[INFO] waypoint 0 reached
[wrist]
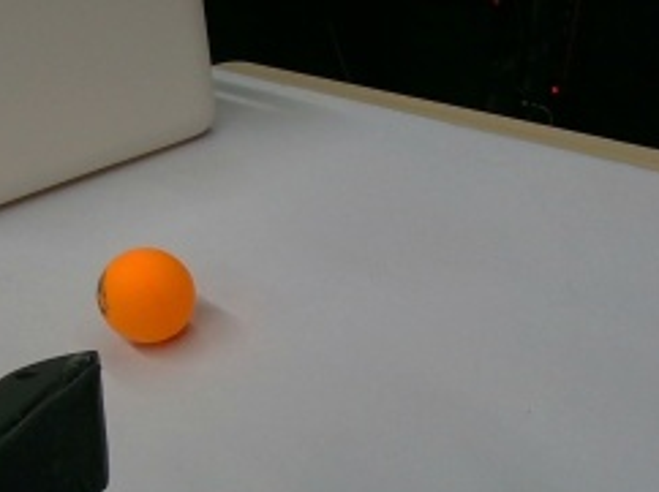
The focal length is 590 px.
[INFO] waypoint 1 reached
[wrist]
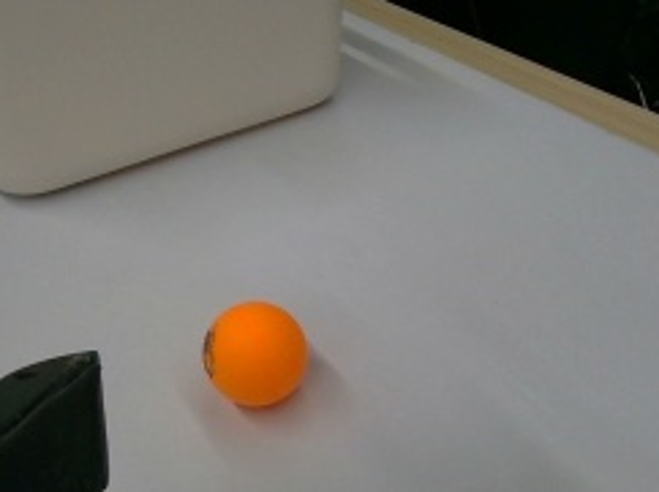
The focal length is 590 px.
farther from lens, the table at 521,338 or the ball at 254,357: table
